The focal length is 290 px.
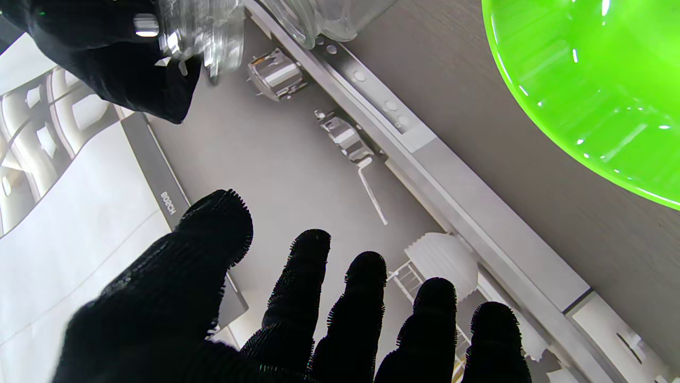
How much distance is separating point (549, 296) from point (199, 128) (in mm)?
676

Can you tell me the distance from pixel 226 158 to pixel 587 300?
2.058ft

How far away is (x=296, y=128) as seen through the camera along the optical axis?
1.858 ft

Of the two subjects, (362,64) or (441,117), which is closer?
(441,117)

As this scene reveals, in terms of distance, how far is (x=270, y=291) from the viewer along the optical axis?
0.47 m

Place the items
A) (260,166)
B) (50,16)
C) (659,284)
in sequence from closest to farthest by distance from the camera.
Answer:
(50,16), (659,284), (260,166)

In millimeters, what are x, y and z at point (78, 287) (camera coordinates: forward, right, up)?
(539, -477, -157)

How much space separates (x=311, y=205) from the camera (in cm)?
50.7

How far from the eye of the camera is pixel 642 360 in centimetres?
36.9

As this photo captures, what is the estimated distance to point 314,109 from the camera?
1.887 feet

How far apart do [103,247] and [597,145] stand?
702 millimetres

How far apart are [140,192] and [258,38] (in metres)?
0.43

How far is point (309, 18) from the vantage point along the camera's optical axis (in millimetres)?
189

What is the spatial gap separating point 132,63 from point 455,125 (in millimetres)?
397

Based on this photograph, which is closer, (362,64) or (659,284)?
(659,284)

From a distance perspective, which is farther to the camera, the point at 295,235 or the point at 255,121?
the point at 255,121

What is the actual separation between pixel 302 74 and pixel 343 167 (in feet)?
0.78

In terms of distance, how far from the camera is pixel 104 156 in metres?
0.59

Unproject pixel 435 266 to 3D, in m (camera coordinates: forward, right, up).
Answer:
(0.439, 0.156, -0.094)

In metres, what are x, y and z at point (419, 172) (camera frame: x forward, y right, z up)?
(0.497, 0.150, 0.054)

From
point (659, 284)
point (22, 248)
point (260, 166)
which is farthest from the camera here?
point (22, 248)

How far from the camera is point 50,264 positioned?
0.57 m

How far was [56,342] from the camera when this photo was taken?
523 millimetres
